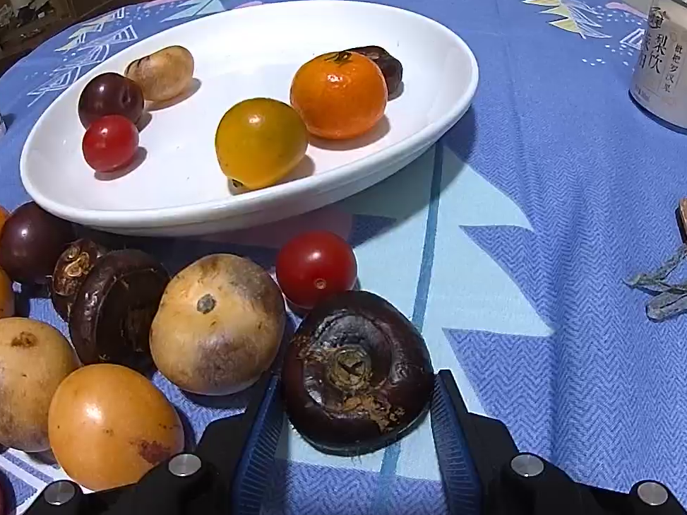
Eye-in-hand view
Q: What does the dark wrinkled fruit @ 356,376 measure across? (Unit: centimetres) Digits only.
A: 4
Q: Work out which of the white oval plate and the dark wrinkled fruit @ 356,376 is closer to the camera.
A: dark wrinkled fruit
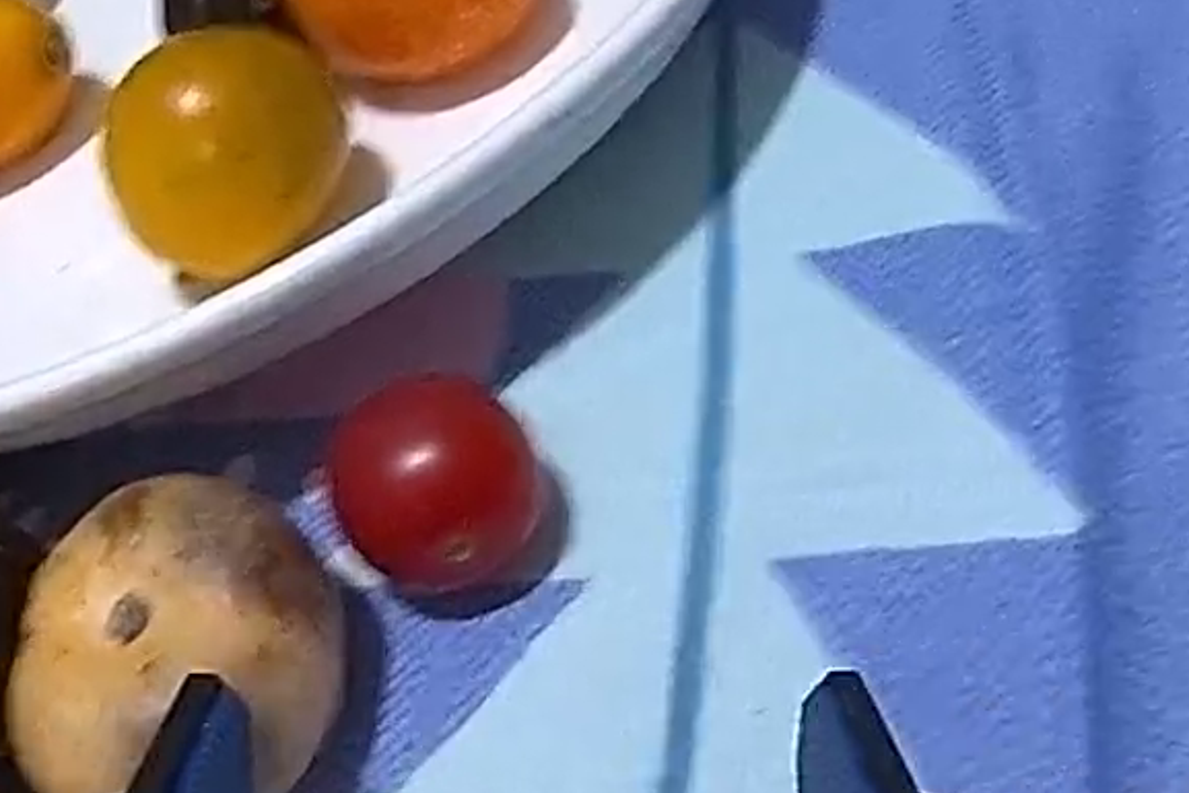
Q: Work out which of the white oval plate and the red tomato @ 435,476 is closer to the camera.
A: red tomato
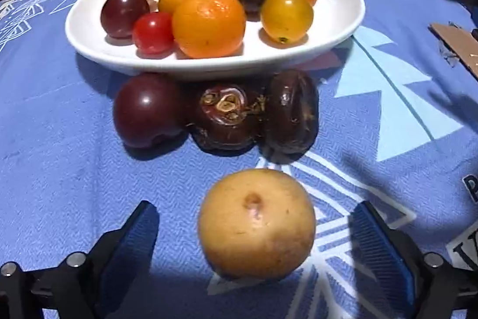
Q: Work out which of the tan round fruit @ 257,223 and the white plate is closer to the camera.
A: tan round fruit
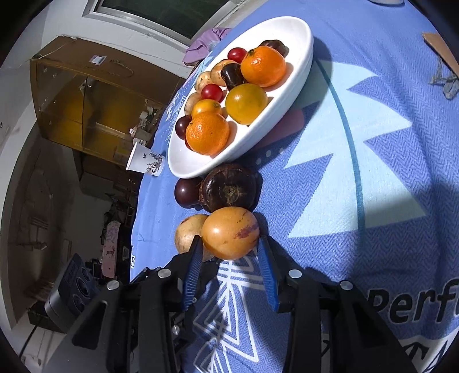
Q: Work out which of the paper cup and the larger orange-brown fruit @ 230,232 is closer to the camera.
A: larger orange-brown fruit
